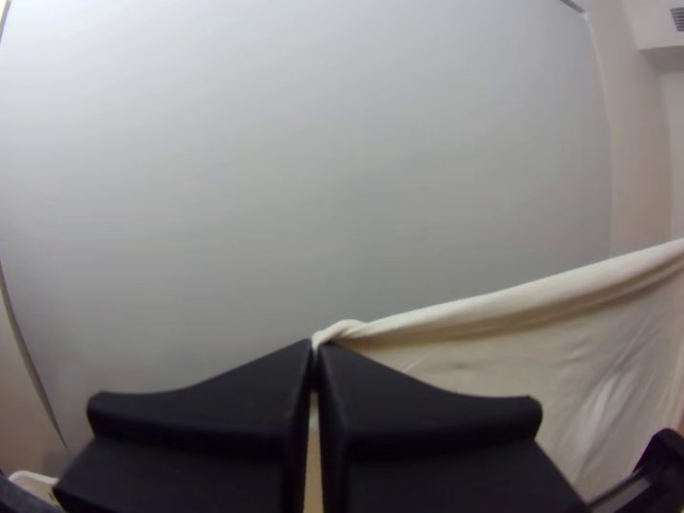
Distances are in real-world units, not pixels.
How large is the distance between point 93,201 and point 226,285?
0.328 m

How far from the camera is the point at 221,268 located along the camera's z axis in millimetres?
583

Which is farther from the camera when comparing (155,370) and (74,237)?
(155,370)

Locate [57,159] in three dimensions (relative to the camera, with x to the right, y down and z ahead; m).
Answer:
(-0.579, -0.208, 0.463)

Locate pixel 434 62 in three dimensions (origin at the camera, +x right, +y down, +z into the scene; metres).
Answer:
(0.194, -0.388, 0.558)

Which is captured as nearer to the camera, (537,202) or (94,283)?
(94,283)

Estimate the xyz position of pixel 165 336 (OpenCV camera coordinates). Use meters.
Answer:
(-0.359, 0.165, 0.589)

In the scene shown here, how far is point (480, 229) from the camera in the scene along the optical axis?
63.6 centimetres

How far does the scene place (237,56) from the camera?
1.666 feet

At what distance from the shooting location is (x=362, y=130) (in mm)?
569

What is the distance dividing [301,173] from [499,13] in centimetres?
60.4

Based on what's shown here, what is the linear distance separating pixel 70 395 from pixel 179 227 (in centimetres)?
55.9

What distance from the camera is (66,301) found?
0.527 meters

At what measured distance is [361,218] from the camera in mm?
602

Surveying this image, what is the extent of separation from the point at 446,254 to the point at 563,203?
360 millimetres

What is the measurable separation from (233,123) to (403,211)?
0.353 meters

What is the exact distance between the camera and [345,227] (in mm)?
603

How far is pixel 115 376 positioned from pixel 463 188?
859mm

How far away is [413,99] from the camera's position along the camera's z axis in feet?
1.860

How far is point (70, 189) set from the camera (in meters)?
0.486

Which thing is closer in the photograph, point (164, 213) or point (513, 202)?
point (164, 213)
